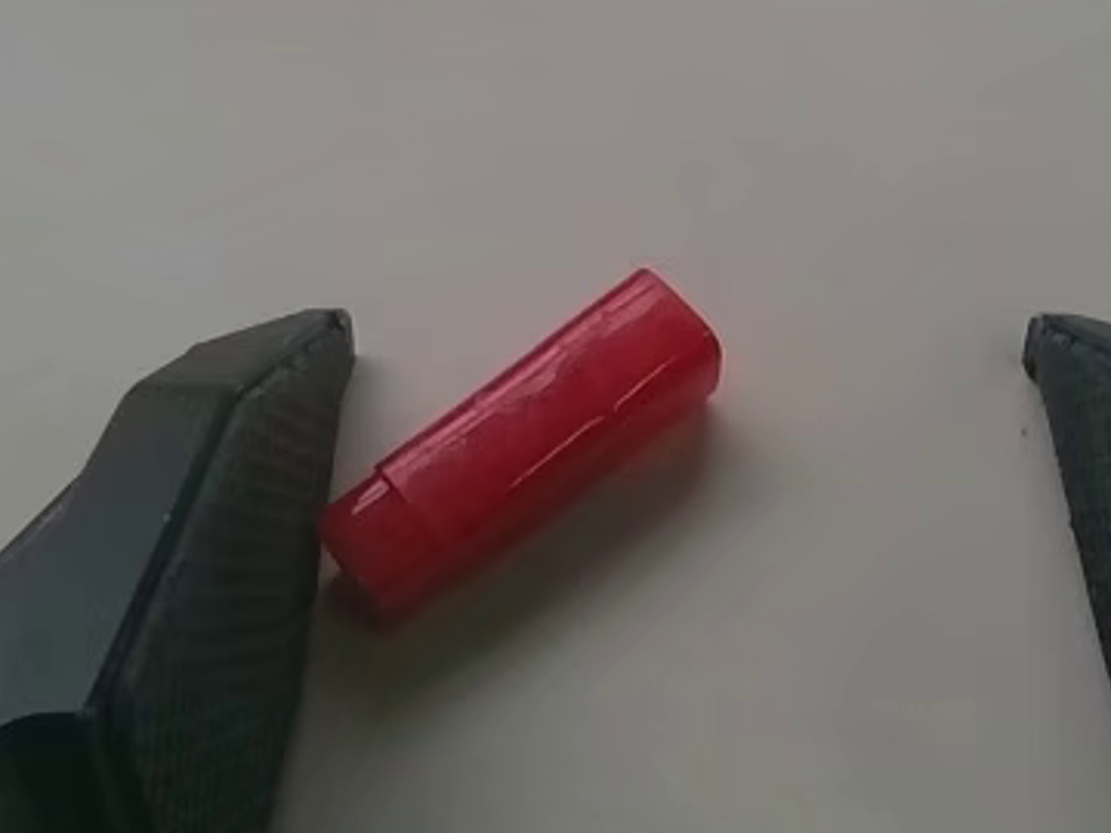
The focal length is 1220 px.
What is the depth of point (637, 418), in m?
0.093
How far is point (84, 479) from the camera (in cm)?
6.8
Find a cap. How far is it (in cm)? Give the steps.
Location: (523, 445)
Opposite edges: (346, 579), (702, 318)
Span in pixels = sqrt((702 - 346)**2 + (579 - 318)**2) = 441 px
True span ~ 3.3 cm
Depth = focal length * true span / span in pixels = 1220 * 3.3 / 441 = 9.1 cm
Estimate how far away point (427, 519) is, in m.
0.088
